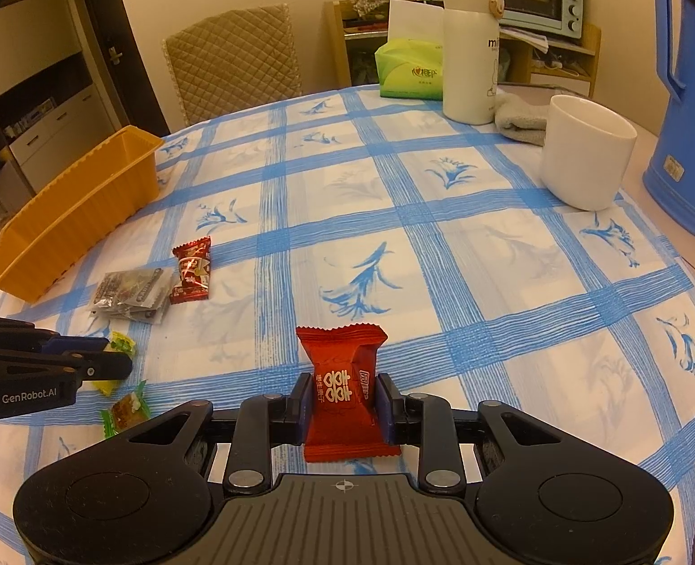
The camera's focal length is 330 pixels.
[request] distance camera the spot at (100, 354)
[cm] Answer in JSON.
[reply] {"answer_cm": 16.3}
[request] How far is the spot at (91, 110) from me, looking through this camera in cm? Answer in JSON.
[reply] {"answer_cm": 193.0}
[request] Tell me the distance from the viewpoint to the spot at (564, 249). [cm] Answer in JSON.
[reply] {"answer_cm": 21.6}
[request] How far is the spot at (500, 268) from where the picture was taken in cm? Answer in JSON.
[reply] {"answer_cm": 21.2}
